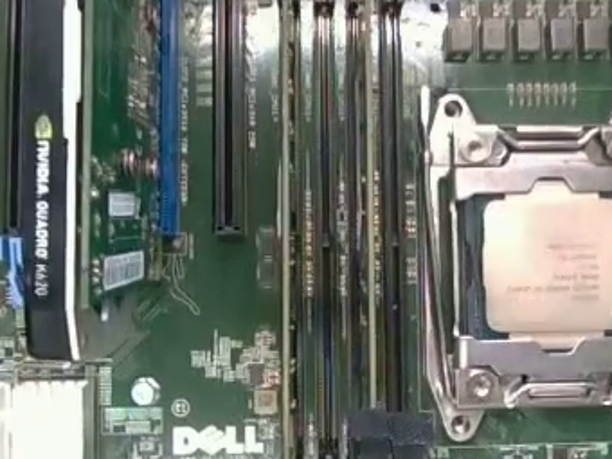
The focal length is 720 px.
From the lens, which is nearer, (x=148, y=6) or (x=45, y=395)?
(x=148, y=6)

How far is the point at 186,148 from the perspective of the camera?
21.7 centimetres

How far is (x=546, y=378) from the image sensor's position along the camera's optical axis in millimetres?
210

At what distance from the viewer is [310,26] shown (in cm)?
21.2

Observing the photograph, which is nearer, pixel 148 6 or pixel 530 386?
pixel 148 6

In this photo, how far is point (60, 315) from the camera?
0.486ft

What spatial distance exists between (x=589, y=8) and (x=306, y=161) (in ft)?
0.33

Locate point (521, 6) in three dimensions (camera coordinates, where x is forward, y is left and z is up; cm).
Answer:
(21.3, -6.7, 6.9)

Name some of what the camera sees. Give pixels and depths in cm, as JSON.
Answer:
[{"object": "board", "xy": [220, 440], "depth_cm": 21.7}, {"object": "CPU socket", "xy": [551, 258], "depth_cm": 20.7}, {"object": "card", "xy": [44, 197], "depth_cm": 14.7}, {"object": "ram", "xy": [369, 231], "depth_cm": 21.4}]

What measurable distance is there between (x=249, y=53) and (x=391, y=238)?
0.232 feet

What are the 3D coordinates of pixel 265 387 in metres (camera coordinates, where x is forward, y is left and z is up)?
(0.216, 0.012, -0.047)

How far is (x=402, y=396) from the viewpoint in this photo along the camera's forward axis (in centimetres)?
21.3

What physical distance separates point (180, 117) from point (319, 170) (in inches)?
1.77

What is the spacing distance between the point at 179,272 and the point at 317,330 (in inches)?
1.76

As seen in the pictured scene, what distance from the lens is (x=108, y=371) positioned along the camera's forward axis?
21.7 cm

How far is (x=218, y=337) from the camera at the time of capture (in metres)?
0.22

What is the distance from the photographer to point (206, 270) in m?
0.22
